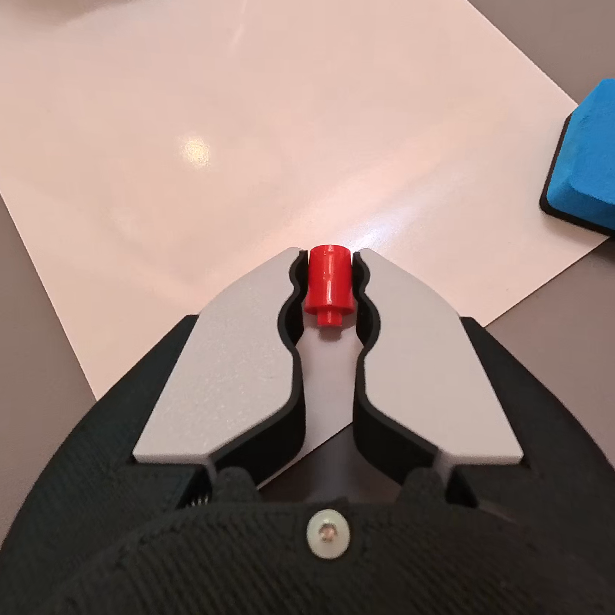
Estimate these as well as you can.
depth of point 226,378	8.0 centimetres
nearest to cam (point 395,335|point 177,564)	Point 177,564
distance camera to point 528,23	15.7 centimetres
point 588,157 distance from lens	12.1 centimetres
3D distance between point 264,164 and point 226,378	11.1 centimetres
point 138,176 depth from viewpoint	16.5 centimetres
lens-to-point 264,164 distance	15.9 centimetres
